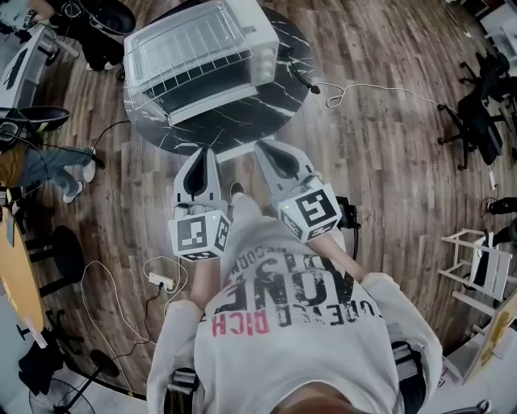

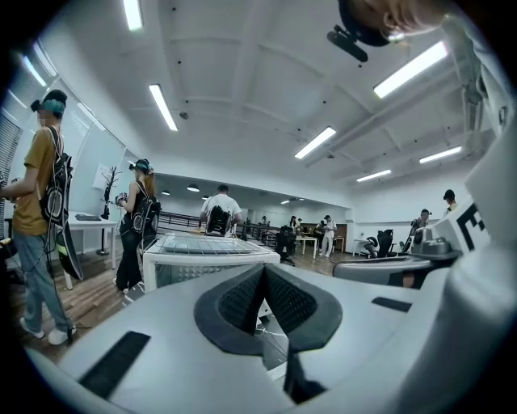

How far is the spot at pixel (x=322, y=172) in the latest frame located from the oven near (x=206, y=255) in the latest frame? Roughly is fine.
5.2 m
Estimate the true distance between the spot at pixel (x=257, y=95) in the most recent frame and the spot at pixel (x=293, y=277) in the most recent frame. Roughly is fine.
3.3 m
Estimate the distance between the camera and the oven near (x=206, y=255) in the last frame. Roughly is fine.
0.3 m
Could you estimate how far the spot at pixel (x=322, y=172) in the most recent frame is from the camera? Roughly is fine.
4.5 m
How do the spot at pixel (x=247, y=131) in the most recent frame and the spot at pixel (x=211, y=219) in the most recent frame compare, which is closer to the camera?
the spot at pixel (x=211, y=219) in the most recent frame
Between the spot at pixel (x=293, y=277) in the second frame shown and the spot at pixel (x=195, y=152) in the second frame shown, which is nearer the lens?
the spot at pixel (x=293, y=277) in the second frame shown
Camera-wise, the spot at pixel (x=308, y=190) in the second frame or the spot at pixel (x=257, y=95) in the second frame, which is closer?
the spot at pixel (x=257, y=95) in the second frame
